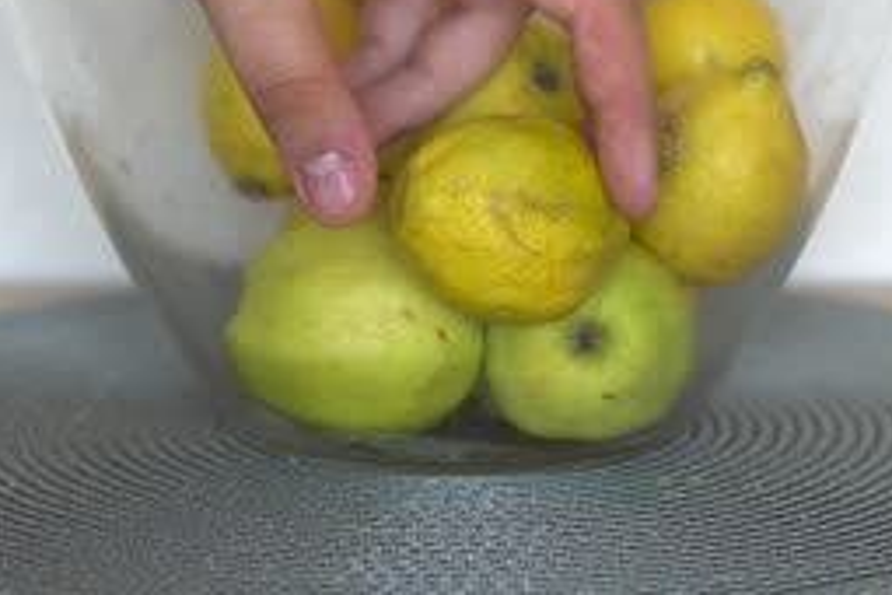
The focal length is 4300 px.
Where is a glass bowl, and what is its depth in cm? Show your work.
Position in the image: (225, 218)
Endpoints: (78, 176), (869, 78)
Span in the image = √((869 - 78)² + (176 - 78)²) = 797 px
Actual span ≈ 20.0 cm
Distance from the camera = focal length × actual span / span in the image = 4300 × 20.0 / 797 = 107.9 cm
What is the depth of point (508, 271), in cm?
103.8
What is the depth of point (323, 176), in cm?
102.3
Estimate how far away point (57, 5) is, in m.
1.08
